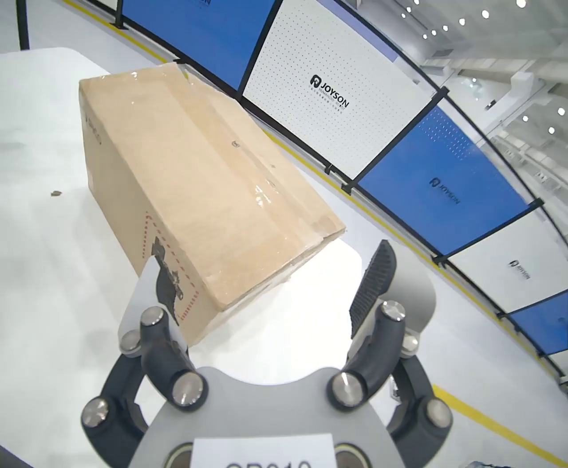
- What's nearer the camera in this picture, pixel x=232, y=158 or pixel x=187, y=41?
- Pixel x=232, y=158.
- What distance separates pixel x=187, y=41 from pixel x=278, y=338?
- 2845 mm.
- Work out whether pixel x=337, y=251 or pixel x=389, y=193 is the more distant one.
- Pixel x=389, y=193.
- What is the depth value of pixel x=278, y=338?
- 350 mm.
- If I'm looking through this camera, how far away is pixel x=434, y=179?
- 2205 mm.
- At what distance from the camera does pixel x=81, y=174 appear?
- 334 mm.
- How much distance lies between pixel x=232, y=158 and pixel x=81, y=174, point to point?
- 266 mm.
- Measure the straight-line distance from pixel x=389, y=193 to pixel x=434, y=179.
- 458 mm.
